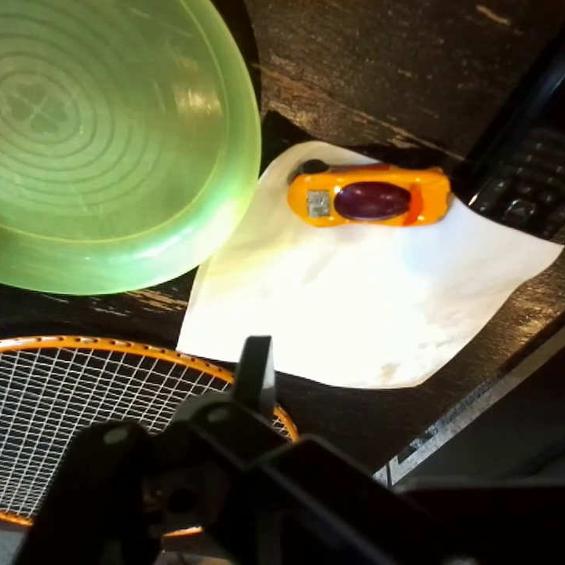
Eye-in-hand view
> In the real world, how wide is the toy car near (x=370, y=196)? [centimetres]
2.7 cm
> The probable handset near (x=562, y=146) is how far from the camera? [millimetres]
242 mm
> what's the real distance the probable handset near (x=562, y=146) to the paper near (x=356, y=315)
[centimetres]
13.9 cm
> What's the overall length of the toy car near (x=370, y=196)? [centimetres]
7.4 cm
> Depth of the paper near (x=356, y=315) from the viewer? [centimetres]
32.6 cm
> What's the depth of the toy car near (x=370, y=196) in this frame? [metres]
0.262 m
